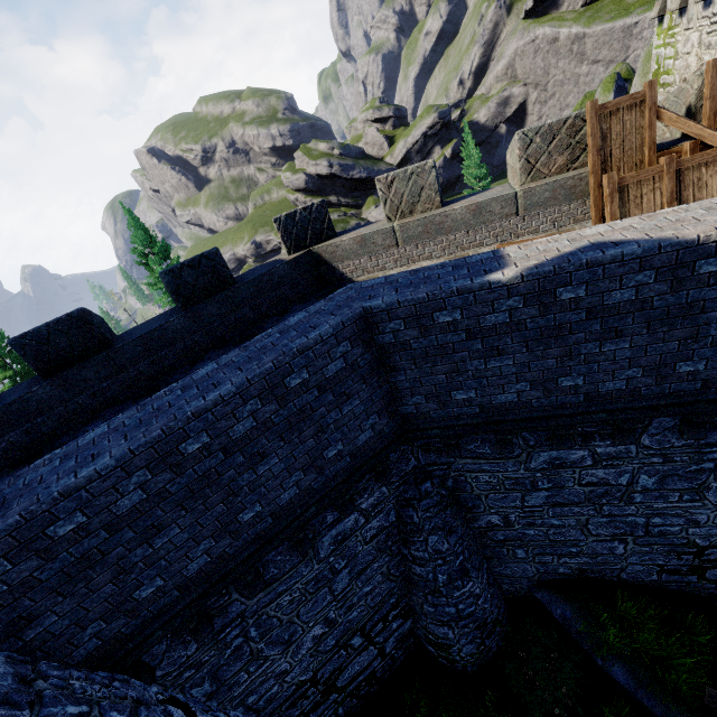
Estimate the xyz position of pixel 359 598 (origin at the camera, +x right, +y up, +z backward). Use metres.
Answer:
(0.01, -5.54, -8.27)

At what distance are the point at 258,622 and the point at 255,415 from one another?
4.62 m

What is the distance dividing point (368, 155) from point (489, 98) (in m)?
22.2

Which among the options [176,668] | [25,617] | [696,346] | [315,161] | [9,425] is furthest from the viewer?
[315,161]

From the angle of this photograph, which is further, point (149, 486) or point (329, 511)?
point (329, 511)

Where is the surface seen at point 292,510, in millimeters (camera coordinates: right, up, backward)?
(-1045, -2422, -5719)

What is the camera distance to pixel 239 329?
8.63 m

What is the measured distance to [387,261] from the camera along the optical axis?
352 inches

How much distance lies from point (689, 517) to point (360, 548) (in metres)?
6.89

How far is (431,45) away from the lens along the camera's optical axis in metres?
77.9

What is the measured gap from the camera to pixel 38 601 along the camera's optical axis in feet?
13.3

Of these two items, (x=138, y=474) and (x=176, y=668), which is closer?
(x=138, y=474)

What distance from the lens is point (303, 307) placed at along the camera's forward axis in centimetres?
881

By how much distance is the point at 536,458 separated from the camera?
7.18 metres

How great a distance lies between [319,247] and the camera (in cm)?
901

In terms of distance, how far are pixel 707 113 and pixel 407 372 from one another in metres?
7.11

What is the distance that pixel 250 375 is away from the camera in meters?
4.64

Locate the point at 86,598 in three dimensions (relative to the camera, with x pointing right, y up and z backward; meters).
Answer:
(-3.30, -2.92, -4.35)

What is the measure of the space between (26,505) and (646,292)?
7.53 meters

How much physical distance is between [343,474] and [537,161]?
741cm

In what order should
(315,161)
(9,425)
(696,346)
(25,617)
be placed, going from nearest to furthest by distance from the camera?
(25,617), (696,346), (9,425), (315,161)

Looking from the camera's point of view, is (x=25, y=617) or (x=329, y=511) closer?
(x=25, y=617)

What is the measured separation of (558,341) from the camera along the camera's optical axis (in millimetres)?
5090
